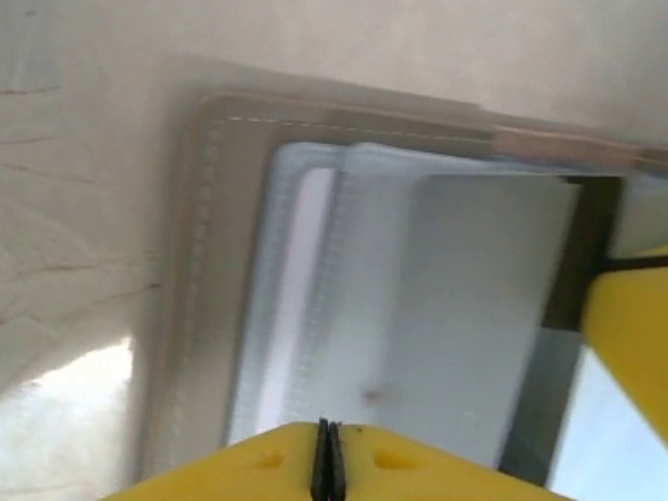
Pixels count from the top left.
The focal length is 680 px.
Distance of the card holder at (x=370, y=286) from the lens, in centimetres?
Its depth is about 12.2 centimetres.

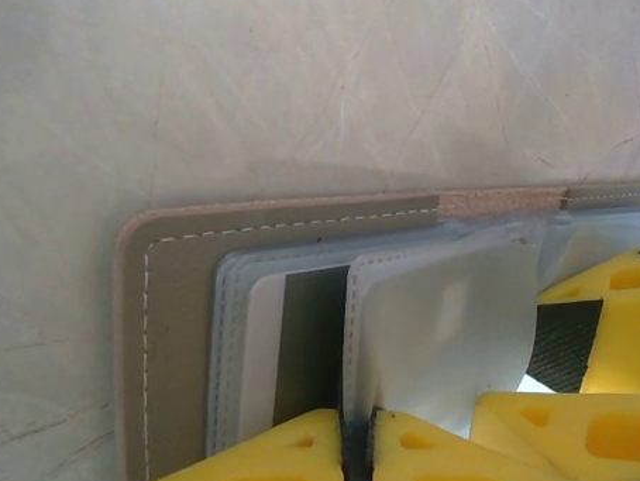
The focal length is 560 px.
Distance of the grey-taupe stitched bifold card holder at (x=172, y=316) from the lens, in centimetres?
Its depth is about 7.8 centimetres.

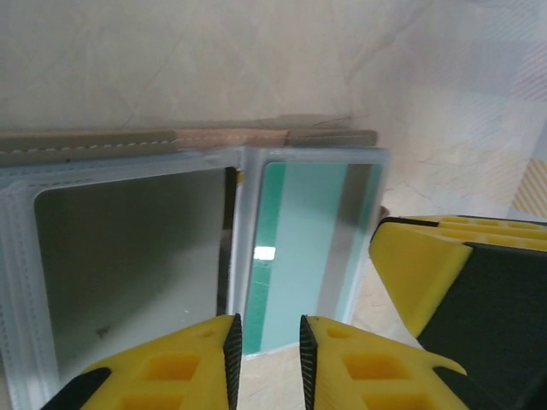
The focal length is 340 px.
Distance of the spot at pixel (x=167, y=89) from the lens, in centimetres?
Its depth is about 9.1 centimetres.

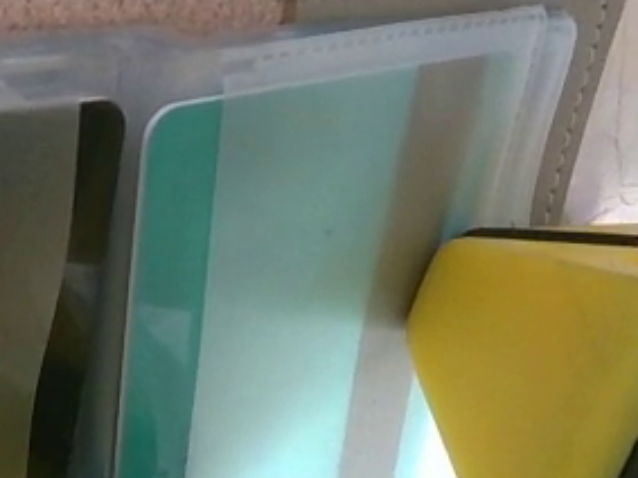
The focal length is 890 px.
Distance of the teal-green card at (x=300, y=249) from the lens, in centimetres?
Its depth is about 9.3 centimetres.

